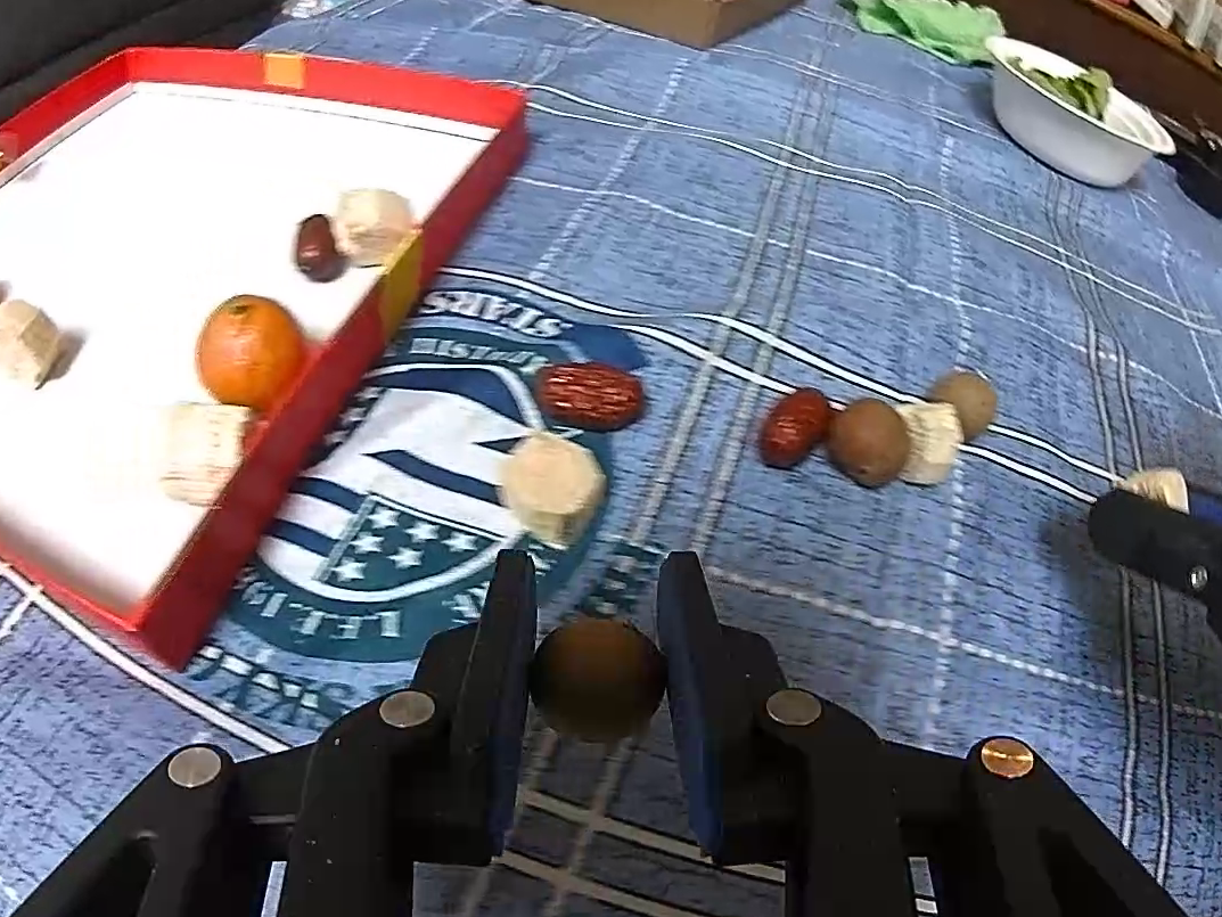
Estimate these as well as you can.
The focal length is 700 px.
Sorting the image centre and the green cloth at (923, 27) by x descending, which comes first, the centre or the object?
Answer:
the object
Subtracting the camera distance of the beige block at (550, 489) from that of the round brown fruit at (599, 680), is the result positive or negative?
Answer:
negative
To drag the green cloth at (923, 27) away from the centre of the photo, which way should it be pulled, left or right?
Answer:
right
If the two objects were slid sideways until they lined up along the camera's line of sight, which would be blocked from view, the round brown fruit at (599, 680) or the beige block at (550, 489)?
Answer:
the beige block
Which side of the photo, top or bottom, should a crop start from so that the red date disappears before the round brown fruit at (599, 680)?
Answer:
top
